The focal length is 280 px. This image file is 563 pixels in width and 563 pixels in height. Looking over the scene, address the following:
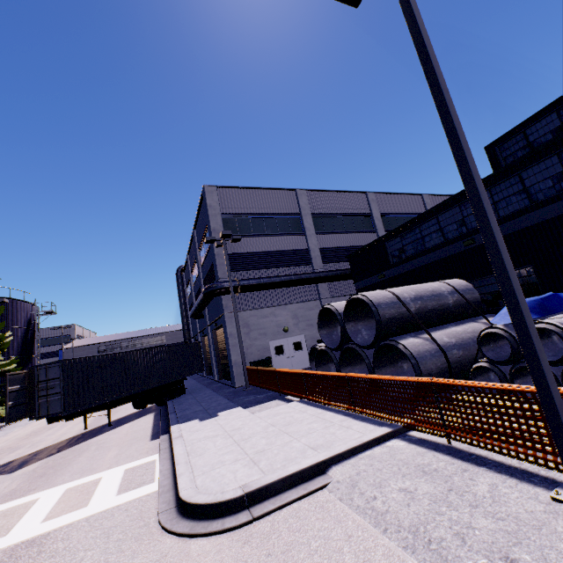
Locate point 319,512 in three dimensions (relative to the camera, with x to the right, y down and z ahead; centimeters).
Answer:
(62, 371, 453)

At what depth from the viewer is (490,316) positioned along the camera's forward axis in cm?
1109

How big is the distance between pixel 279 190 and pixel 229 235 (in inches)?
331

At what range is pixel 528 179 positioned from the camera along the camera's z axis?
37.2ft

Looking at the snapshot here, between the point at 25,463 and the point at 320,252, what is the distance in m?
21.4

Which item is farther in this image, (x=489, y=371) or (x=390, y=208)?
(x=390, y=208)

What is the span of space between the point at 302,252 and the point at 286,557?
2104cm

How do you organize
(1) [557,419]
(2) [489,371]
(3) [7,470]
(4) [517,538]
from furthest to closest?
(3) [7,470]
(2) [489,371]
(1) [557,419]
(4) [517,538]

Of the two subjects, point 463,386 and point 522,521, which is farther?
point 463,386

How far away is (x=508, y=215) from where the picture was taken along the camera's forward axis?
11.9m

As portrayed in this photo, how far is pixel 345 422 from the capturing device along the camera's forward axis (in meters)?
7.63

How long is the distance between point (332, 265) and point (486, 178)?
529 inches

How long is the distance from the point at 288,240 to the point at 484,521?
21.1m

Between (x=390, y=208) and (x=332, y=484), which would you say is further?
(x=390, y=208)

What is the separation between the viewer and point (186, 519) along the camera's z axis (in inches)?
195

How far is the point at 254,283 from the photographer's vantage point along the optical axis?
19.8 metres

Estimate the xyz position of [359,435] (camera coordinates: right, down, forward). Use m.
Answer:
(1.81, 3.60, 6.56)

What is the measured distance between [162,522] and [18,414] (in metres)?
12.2

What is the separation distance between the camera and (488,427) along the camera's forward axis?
489 cm

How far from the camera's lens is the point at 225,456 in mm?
6914

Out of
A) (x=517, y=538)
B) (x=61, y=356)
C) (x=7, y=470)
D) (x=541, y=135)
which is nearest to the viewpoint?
(x=517, y=538)

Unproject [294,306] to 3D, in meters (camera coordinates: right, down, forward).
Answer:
(1.01, 1.98, 22.22)

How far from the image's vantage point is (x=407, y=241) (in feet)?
55.5
